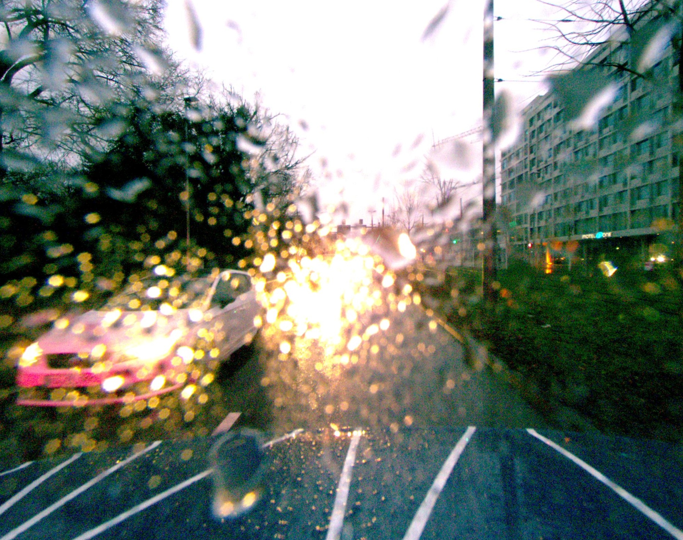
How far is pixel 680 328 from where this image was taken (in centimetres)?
654

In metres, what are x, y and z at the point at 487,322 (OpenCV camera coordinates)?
(3.33, 1.18, 7.49)

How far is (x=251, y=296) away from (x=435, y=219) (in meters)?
9.06

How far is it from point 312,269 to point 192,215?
8.02 metres

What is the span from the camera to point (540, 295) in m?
11.9

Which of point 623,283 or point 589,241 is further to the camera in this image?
point 589,241

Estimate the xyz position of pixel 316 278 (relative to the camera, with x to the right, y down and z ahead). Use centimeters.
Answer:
(-142, 46, 1956)

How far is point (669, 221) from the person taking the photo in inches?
1415

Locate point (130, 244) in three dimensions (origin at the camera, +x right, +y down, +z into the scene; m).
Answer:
(-7.65, -0.92, 12.63)

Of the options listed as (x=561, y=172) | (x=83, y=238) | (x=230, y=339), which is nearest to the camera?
(x=230, y=339)

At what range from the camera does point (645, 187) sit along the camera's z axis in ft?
130

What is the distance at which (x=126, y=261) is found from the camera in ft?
42.8

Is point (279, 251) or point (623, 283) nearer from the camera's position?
point (623, 283)

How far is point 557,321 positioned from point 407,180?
16950mm

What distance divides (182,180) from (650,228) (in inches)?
1976

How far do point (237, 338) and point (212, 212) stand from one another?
1504 cm

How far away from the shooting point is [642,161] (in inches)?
1555

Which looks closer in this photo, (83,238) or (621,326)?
(621,326)

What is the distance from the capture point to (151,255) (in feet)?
47.1

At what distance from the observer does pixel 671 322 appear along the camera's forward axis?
7222mm

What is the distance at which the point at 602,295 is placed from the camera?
12038 millimetres

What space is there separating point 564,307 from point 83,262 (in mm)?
15013

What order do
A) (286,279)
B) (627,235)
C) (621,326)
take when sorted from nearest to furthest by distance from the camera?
1. (621,326)
2. (286,279)
3. (627,235)
